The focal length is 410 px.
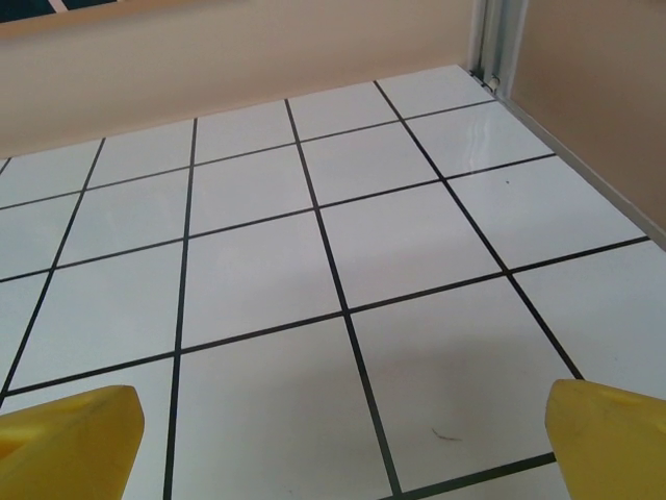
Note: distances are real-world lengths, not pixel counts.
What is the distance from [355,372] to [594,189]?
21.7cm

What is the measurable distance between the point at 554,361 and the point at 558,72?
0.32 meters

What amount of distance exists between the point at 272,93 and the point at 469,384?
38.9 centimetres

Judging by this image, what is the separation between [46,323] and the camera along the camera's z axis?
0.864ft

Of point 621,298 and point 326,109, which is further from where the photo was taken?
point 326,109

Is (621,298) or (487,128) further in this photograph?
(487,128)

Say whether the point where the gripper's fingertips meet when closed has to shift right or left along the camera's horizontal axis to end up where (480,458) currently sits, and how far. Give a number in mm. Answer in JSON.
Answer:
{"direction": "right", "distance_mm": 62}

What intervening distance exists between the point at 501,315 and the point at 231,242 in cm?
18.5

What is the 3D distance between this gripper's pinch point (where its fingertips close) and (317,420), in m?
0.12

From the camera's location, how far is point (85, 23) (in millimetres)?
396

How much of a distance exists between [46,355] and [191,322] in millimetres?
89

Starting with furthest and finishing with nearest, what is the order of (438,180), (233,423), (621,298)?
(438,180) > (621,298) > (233,423)

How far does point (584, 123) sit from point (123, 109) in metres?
0.47

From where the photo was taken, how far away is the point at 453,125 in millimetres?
370

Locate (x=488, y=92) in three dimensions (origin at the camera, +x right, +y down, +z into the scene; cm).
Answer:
(15.5, -16.1, 40.5)

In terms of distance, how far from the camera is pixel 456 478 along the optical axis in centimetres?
17.3

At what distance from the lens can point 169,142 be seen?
41.4 cm

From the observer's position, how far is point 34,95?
0.43 m

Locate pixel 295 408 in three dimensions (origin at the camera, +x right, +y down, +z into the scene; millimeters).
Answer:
(-19, 77, 204)

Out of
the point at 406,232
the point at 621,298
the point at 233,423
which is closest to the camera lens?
the point at 233,423

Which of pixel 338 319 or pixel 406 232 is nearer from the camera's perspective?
pixel 338 319

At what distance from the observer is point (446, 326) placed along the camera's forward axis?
0.23 metres

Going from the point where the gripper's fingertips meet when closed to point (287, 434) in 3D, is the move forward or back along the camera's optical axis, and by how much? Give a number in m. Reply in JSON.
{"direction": "forward", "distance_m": 0.102}

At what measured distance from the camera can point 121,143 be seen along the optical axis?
16.80 inches

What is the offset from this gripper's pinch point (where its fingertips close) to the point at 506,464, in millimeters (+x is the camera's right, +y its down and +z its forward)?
(72, 55, 82)

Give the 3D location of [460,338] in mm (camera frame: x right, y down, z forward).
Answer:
(69, 45, 220)

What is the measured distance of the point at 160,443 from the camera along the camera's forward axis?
200 mm
